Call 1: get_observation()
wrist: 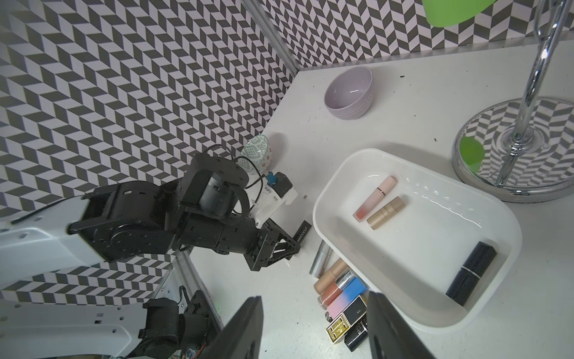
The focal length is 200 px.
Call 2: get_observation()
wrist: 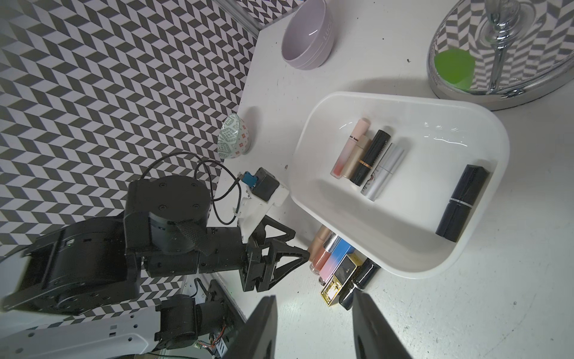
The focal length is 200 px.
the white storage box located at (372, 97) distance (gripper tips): 23.6 centimetres
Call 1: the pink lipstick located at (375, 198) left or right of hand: Right
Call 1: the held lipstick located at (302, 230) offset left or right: 0.4 centimetres left
